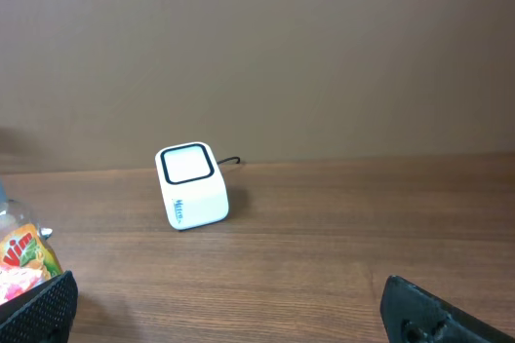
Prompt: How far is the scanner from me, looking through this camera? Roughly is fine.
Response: 445 mm.

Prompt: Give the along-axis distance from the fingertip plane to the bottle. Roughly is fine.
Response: 162 mm.

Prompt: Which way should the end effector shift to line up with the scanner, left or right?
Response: Left.

